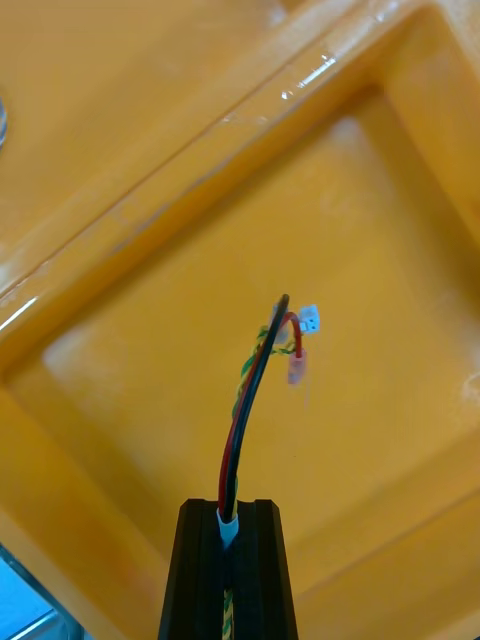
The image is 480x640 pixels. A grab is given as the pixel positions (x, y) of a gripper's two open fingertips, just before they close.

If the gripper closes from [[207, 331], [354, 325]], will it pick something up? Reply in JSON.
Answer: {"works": false, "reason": "slips"}

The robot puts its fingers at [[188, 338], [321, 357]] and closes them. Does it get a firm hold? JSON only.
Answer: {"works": true}

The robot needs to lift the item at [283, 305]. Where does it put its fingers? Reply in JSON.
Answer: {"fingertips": [[257, 395], [265, 326]]}

